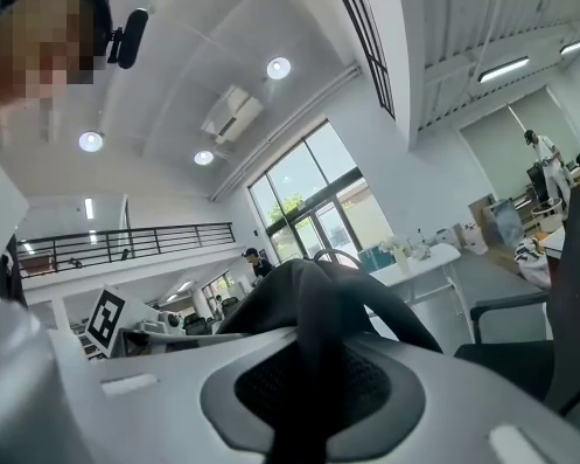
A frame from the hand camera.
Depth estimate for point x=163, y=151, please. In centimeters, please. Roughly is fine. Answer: It's 441 centimeters away.
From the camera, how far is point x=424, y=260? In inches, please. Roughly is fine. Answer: Roughly 43 inches.
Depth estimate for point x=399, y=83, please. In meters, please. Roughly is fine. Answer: It's about 1.57 meters away.
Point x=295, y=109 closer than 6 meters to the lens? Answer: yep
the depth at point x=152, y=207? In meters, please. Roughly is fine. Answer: Somewhere near 4.41 meters.
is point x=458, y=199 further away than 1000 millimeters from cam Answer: yep
